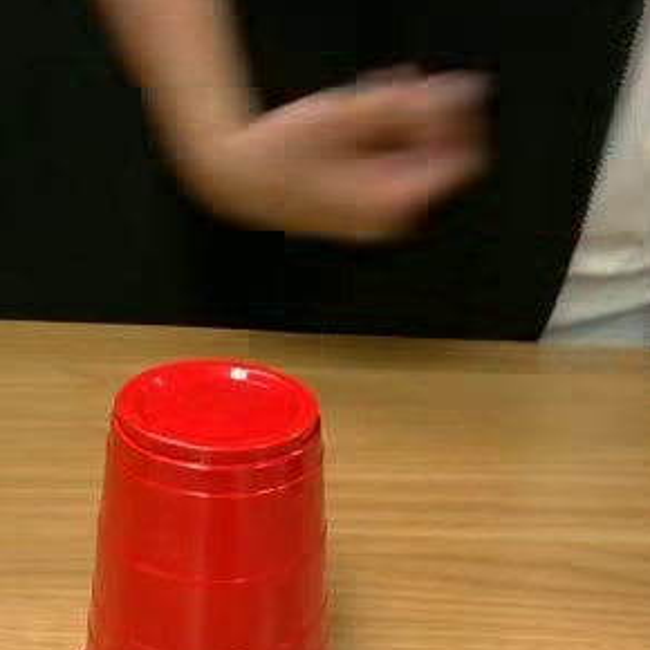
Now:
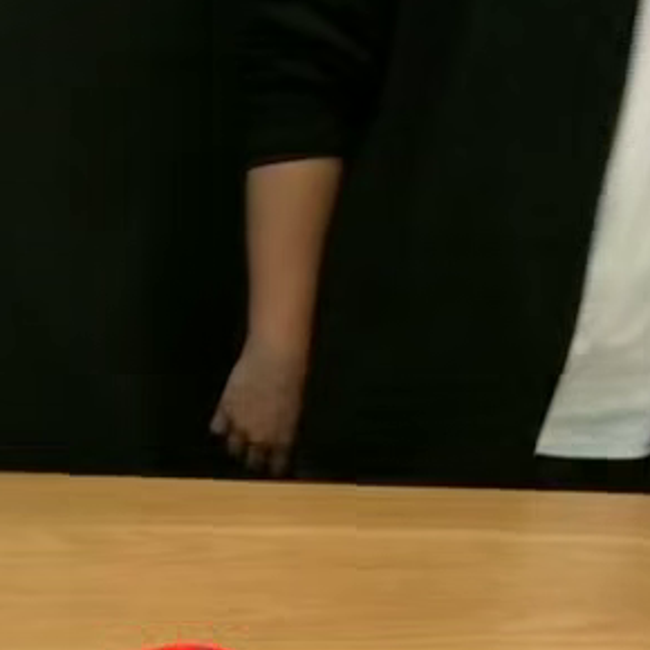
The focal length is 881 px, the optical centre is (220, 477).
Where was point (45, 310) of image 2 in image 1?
[57, 161]
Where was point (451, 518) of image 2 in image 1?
[504, 366]
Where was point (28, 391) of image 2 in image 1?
[37, 255]
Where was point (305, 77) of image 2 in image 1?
out of view
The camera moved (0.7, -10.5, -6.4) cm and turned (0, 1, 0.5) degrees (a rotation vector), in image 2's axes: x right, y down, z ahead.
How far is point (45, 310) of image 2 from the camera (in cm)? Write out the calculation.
In image 1: (57, 161)
Lens distortion: small
Without the rotation = (57, 161) rotated by (0, -1, -0.5) degrees = (38, 161)
Shift in y = 161 - 310 = -149 px
Pixels from centre = 161 - 477 = -316 px
Depth = (focal length × move down - pixels from centre × move ahead) / shift = (881 × (-10.5) - (-316) × (-6.4)) / (-149) = (-9250.5 - 2022.4) / (-149) = -11272.9 / (-149) = 75.7 cm
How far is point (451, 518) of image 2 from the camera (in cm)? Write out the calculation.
In image 1: (504, 366)
Lens distortion: small
Without the rotation = (504, 366) rotated by (0, -1, -0.5) degrees = (486, 364)
Shift in y = 364 - 518 = -154 px
Pixels from centre = 364 - 477 = -113 px
Depth = (focal length × move down - pixels from centre × move ahead) / shift = (881 × (-10.5) - (-113) × (-6.4)) / (-154) = (-9250.5 - 723.2) / (-154) = -9973.7 / (-154) = 64.8 cm
